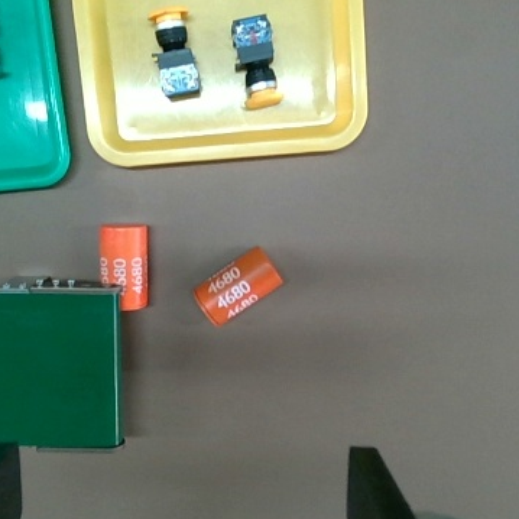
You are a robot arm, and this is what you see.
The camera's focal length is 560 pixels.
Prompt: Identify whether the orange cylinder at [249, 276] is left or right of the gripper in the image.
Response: right

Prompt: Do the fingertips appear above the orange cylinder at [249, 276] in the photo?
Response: no

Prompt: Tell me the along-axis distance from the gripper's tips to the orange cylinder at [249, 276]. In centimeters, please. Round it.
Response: about 38 centimeters

